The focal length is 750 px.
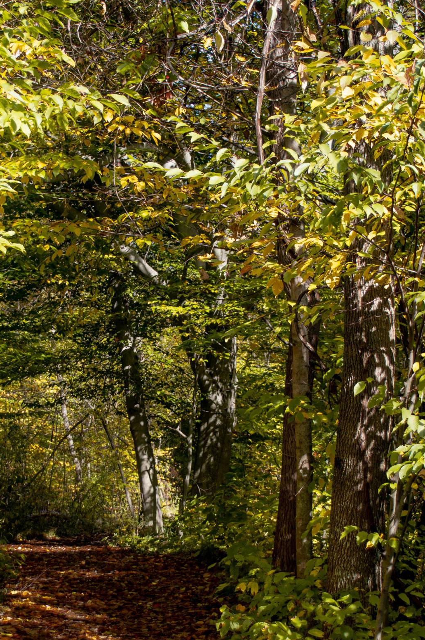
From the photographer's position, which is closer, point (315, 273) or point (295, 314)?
point (315, 273)

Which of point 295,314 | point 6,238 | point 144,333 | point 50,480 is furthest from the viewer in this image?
point 50,480

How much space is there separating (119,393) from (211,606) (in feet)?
19.5

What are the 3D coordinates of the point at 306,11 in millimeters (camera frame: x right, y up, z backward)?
(718, 2409, -6278)

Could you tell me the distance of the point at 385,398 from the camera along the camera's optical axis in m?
3.83

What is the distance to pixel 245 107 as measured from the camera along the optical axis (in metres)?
7.43

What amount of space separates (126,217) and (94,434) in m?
13.0

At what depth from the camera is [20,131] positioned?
456cm

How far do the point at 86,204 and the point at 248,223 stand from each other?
23.5 feet

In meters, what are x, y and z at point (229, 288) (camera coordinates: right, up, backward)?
(0.20, 0.38, -9.68)

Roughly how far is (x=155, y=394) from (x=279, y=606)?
8.80 meters

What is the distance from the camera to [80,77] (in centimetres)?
724

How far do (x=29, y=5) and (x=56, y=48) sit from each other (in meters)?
0.76

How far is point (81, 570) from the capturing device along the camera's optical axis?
33.9 feet

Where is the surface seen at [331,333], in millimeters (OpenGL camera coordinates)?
(1102, -135, -7221)

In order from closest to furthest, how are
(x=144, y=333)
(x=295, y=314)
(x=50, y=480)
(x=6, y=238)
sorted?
(x=295, y=314) < (x=6, y=238) < (x=144, y=333) < (x=50, y=480)

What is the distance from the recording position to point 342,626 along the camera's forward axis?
14.4 feet

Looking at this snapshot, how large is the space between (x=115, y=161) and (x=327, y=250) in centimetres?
353

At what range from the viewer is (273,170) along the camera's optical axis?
4.14 m

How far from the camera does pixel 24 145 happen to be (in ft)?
25.0

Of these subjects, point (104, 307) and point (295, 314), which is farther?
point (104, 307)

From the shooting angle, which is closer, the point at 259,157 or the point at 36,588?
the point at 259,157

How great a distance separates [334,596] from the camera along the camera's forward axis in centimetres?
485
